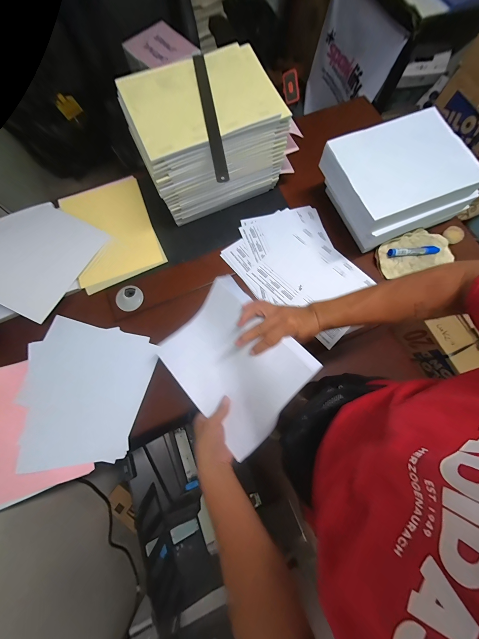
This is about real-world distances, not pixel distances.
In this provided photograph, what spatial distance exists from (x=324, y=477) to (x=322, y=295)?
0.412 metres

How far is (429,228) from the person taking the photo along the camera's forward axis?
64.5 centimetres

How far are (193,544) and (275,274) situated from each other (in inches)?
34.76

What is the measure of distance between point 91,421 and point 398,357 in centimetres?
140.8

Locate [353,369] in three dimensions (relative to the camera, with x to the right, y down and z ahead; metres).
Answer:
(0.669, 0.291, 1.418)

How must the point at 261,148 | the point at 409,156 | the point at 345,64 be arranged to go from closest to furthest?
the point at 261,148
the point at 409,156
the point at 345,64

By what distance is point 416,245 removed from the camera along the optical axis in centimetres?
62.4

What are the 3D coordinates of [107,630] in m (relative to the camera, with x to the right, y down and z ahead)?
(-0.378, 0.889, 0.694)

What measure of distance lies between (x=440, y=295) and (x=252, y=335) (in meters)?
0.274

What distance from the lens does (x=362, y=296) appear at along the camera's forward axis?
0.400 m

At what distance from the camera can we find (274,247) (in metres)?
0.642

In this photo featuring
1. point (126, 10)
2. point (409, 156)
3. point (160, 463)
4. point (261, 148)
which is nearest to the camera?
point (261, 148)

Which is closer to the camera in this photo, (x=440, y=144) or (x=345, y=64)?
(x=440, y=144)

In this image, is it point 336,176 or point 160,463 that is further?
point 160,463

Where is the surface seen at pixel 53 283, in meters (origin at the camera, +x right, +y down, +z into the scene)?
(-0.464, -0.089, 0.604)

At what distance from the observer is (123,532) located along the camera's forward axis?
2.819 ft

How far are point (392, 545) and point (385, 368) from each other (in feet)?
4.400

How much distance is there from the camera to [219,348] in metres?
0.510

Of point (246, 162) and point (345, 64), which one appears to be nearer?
point (246, 162)

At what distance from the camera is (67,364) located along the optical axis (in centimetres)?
57.0

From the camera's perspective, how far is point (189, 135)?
1.592 feet

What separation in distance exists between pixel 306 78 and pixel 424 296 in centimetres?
205.3

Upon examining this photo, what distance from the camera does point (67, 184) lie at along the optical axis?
162.9cm
